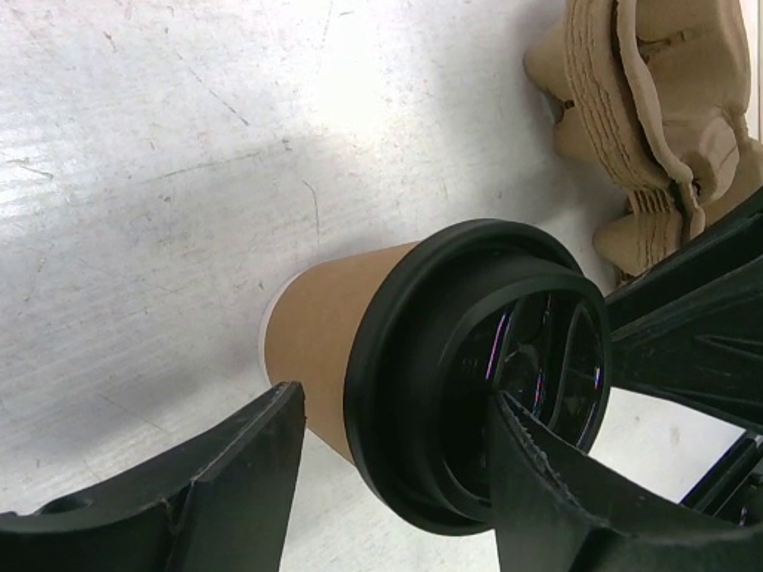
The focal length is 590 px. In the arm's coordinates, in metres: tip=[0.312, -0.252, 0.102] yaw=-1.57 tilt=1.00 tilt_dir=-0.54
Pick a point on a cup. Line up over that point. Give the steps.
Cup: at (313, 335)
Going straight down, the gripper lands at: (391, 400)
Error right in the image ≈ -0.004 m
Error up in the image ≈ 0.015 m
Image right, in the arm's axes = (cos(yaw), sin(yaw)) = (cos(-1.57), sin(-1.57)) = (0.001, -1.000)
Image up, in the arm's axes = (-sin(yaw), cos(yaw)) = (1.000, 0.001)
Move = error right × image right + error up × image up = -0.004 × (0.001, -1.000) + 0.015 × (1.000, 0.001) = (0.015, 0.004) m
Goal = tip + move = (0.312, -0.252) + (0.015, 0.004) = (0.327, -0.248) m
Length of the move = √(0.015² + 0.004²) = 0.016 m
Already lined up (within 0.02 m)? 0.016 < 0.02, so yes
